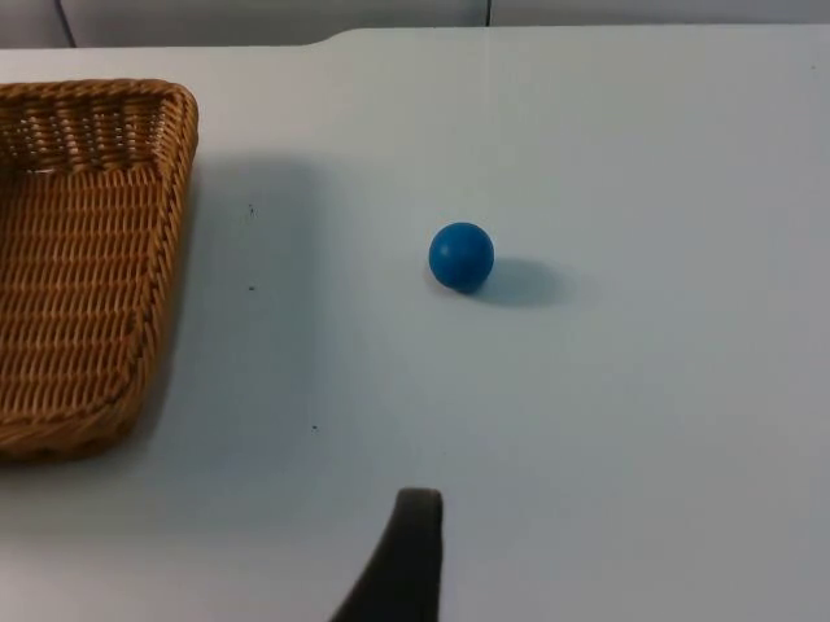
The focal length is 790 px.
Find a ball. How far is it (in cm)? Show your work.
Position in the image: (461, 254)
Edge pixels: (445, 287), (476, 225)
Size in the image = sqrt((476 - 445)**2 + (287 - 225)**2) = 69 px
Real size ~ 4.2 cm
Distance from the camera = focal length * real size / size in the image = 790 * 4.2 / 69 = 48.1 cm
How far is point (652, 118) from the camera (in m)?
0.620
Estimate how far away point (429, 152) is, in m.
0.588
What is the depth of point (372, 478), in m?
0.415
